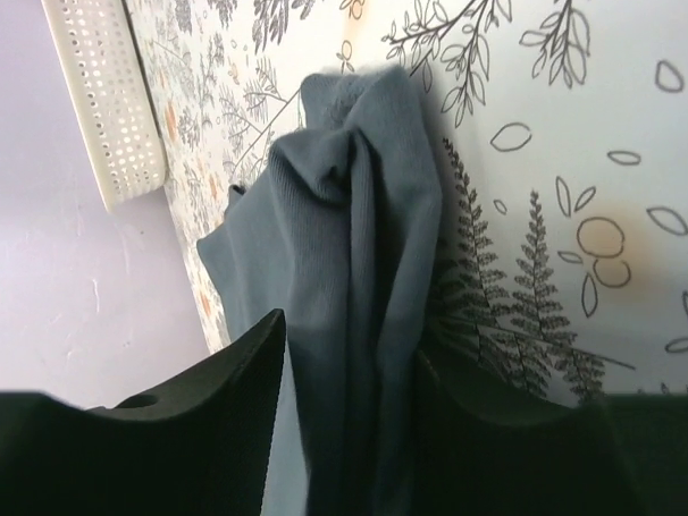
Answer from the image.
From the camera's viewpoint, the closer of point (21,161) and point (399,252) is point (399,252).
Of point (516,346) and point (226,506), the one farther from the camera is point (516,346).
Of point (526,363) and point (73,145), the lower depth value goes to point (526,363).
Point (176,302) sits 30.9 in from the camera.
